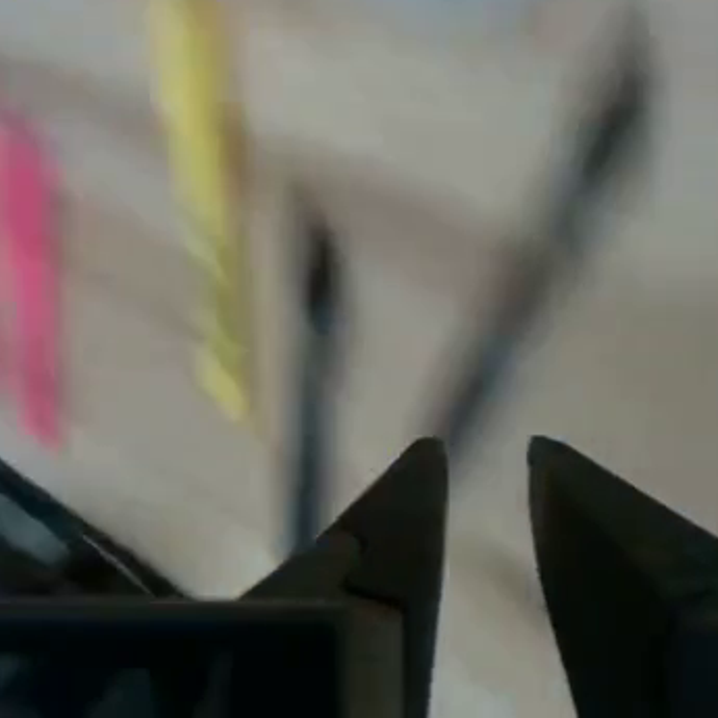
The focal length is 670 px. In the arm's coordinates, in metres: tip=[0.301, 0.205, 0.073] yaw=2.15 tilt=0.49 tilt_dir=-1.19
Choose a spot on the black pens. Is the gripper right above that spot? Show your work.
Black pens: pixel (313, 365)
Spot straight below the gripper: (597, 350)
Gap right in the image ≈ -0.090 m
Gap up in the image ≈ -0.017 m
Image right, in the arm's axes = (cos(yaw), sin(yaw)) = (cos(2.15), sin(2.15)) = (-0.547, 0.837)
Image up, in the arm's axes = (-sin(yaw), cos(yaw)) = (-0.837, -0.547)
Move = gap right × image right + gap up × image up = -0.090 × (-0.547, 0.837) + (-0.017) × (-0.837, -0.547) = (0.063, -0.066) m
New position = tip + move = (0.301, 0.205) + (0.063, -0.066) = (0.364, 0.139) m
Distance to move = √(0.063² + (-0.066)²) = 0.091 m
Lined up (within 0.02 m)? 0.091 ≥ 0.02, so no
